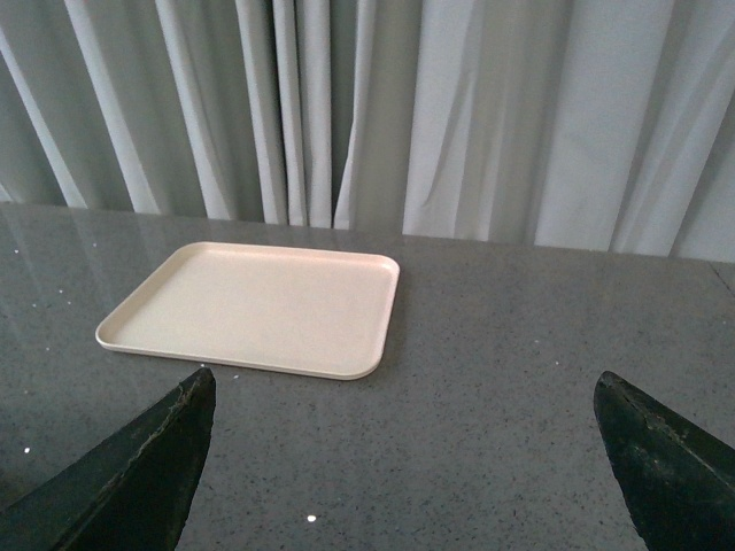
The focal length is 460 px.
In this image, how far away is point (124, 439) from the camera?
74 millimetres

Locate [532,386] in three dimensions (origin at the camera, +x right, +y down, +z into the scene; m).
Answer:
(0.154, 0.099, 0.427)

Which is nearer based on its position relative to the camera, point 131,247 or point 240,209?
point 131,247

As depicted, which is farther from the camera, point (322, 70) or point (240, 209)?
point (240, 209)

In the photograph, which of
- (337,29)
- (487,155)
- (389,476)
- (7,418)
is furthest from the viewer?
(487,155)

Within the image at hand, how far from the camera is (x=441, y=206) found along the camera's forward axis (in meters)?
0.644

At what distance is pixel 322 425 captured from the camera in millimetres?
390

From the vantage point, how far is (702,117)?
0.501 m

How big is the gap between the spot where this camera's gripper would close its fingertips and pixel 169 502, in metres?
0.050

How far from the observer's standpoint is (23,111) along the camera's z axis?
29.02 inches

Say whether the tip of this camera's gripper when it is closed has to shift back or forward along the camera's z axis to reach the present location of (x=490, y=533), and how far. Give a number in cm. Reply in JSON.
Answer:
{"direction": "forward", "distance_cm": 21.0}

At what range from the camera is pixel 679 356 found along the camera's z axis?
461mm

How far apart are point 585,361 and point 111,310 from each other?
0.526 m

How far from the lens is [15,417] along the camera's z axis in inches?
15.73

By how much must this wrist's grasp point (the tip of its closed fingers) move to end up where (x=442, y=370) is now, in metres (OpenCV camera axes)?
(0.065, 0.065, 0.345)

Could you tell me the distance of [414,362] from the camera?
17.92 inches

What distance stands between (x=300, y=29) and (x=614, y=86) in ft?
1.230

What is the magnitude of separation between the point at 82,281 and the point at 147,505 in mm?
614

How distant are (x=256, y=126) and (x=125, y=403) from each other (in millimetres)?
402

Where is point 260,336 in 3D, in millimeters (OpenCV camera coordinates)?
(-115, 60, 488)

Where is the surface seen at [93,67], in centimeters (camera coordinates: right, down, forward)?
(-38.0, -29.6, 62.6)

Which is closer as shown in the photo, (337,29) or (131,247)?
(337,29)

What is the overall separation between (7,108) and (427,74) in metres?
0.677

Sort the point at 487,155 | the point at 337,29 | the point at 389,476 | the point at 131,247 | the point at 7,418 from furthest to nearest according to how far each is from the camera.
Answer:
the point at 131,247
the point at 487,155
the point at 337,29
the point at 7,418
the point at 389,476

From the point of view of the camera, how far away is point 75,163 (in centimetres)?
74.9

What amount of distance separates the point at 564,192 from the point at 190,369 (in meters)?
0.500

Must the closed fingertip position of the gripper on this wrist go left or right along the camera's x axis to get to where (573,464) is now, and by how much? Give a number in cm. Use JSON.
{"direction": "right", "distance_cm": 15.3}
